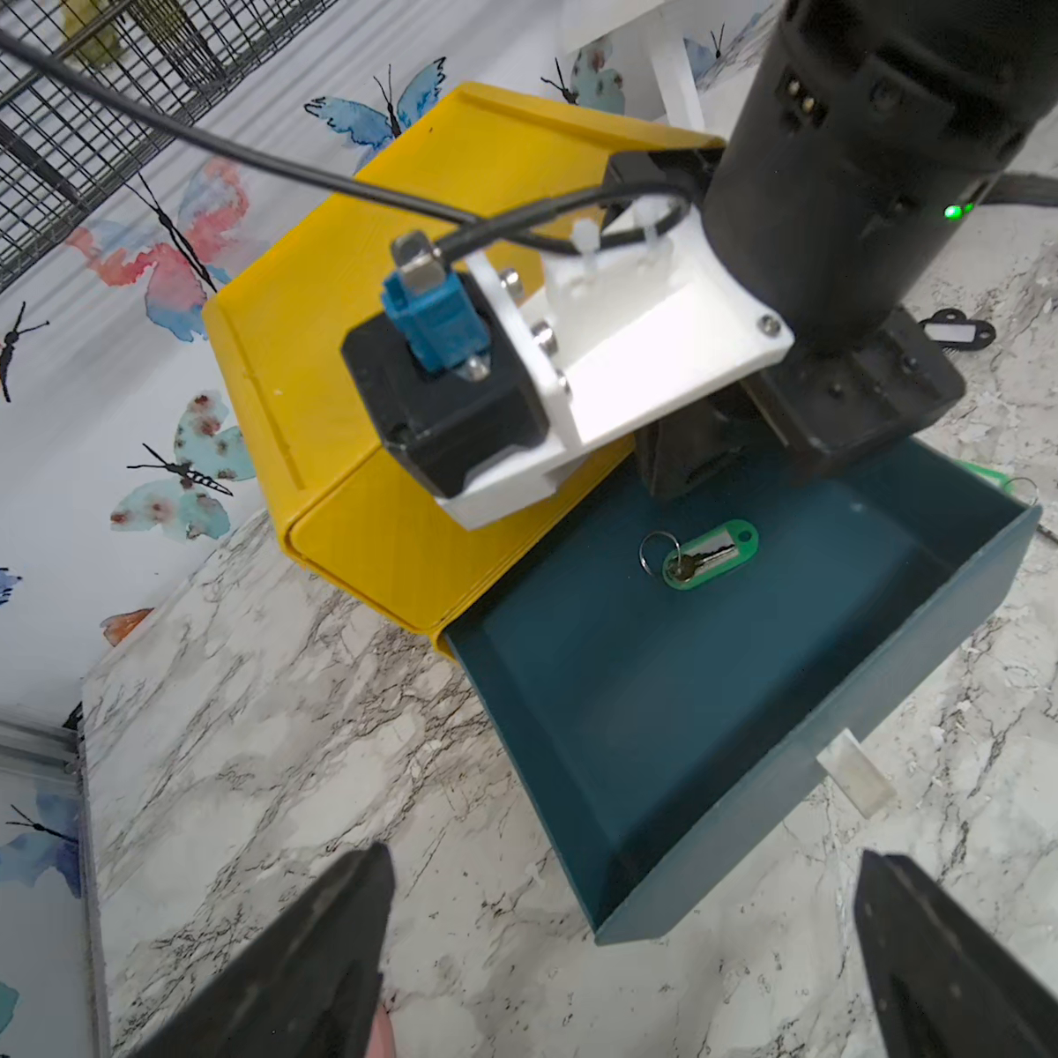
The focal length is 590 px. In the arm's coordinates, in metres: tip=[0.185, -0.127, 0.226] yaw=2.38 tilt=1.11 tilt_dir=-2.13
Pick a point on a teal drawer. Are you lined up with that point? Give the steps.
Teal drawer: at (671, 703)
Where the gripper would land if lowered straight down: (803, 937)
Error right in the image ~ -0.034 m
Error up in the image ~ 0.081 m
Image right, in the arm's axes = (cos(yaw), sin(yaw)) = (cos(2.38), sin(2.38)) = (-0.724, 0.690)
Image up, in the arm's axes = (-sin(yaw), cos(yaw)) = (-0.690, -0.724)
Move = error right * image right + error up * image up = -0.034 * (-0.724, 0.690) + 0.081 * (-0.690, -0.724) = (-0.031, -0.082) m
Target = tip + move = (0.185, -0.127) + (-0.031, -0.082) = (0.154, -0.209) m
Distance to move = sqrt((-0.031)**2 + (-0.082)**2) = 0.088 m
Lined up (within 0.02 m)? 0.088 >= 0.02, so no
